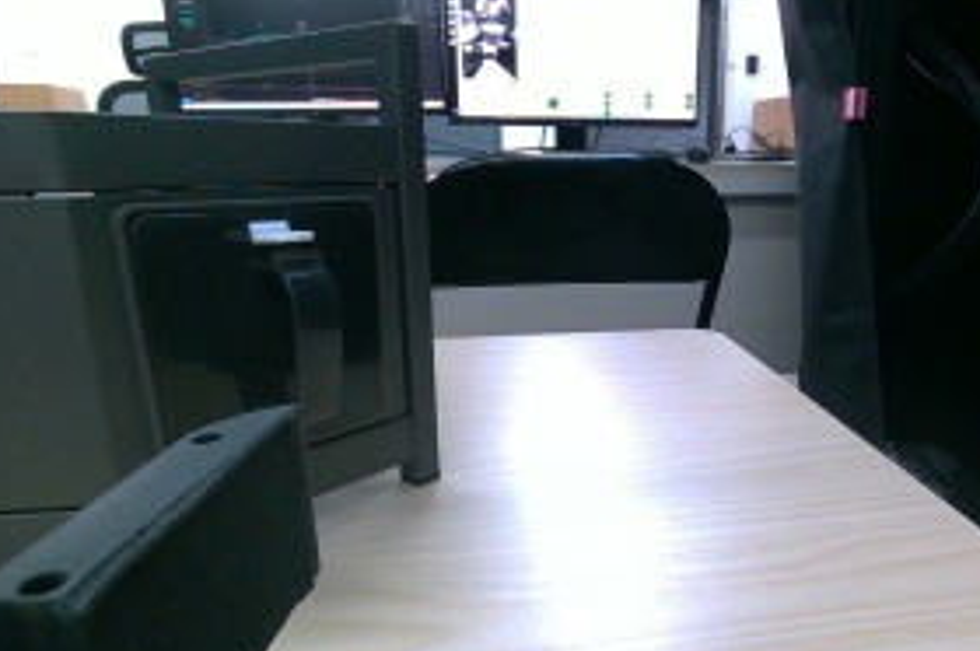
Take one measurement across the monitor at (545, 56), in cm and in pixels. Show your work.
Actual span ≈ 60.6 cm
Edge pixels: (449, 56), (701, 56)
Span in the image = 701 - 449 = 252 px
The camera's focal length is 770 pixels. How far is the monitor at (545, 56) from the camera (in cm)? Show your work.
Depth = focal length * actual span / span in the image = 770 * 60.6 / 252 = 185.2 cm
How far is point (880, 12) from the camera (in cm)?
128.6
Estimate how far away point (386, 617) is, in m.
0.256
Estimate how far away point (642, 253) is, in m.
1.060
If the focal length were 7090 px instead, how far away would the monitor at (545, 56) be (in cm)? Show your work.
Depth = focal length * actual span / span in the image = 7090 * 60.6 / 252 = 1705.0 cm
